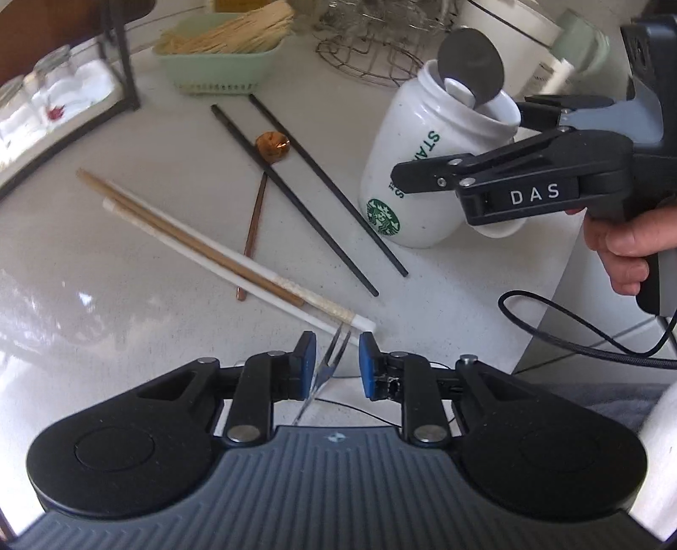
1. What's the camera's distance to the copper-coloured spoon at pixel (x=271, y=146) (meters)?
About 0.25 meters.
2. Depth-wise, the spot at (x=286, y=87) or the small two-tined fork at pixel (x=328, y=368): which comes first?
Going with the small two-tined fork at pixel (x=328, y=368).
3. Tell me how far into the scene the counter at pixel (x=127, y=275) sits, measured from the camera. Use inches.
Close to 7 inches.
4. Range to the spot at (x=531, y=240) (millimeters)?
That's 290 millimeters.
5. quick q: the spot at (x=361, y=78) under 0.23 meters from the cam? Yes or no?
no
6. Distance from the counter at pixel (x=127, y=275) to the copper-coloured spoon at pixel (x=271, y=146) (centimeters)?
Around 16 centimeters.
